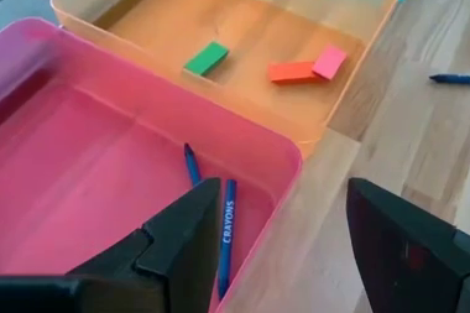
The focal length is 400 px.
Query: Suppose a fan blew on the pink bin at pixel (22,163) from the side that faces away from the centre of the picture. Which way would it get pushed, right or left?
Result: Right.
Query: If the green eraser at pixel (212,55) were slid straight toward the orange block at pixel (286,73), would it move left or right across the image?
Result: Right.
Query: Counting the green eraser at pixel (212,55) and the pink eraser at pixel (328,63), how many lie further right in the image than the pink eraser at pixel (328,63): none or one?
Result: None.
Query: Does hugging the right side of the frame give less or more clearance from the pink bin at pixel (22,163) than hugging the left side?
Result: More.
